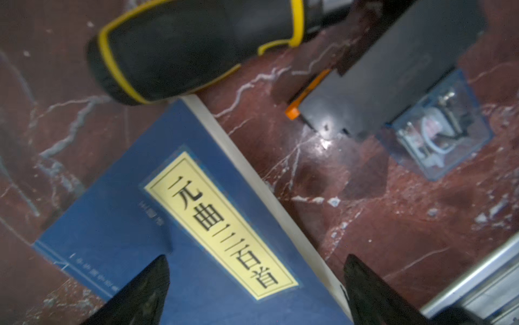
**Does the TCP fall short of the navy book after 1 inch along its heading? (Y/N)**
N.

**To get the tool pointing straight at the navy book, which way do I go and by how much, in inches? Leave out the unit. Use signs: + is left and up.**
(1.5, 1.1)

